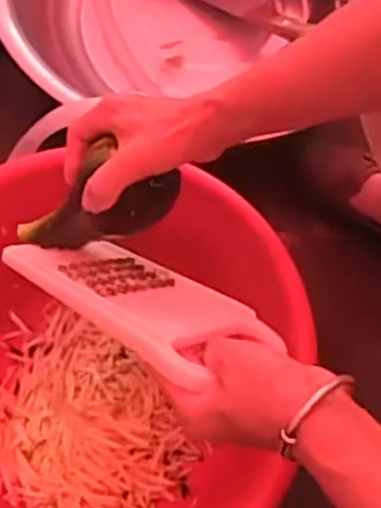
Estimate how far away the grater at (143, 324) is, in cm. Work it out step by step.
Edges: (3, 249), (285, 353)
True span ≈ 23.3 cm
Span in the image = √((285 − 3)² + (353 − 249)²) = 301 px
Focal length ≈ 730 px
Depth = focal length × true span / span in the image = 730 × 23.3 / 301 = 56.5 cm
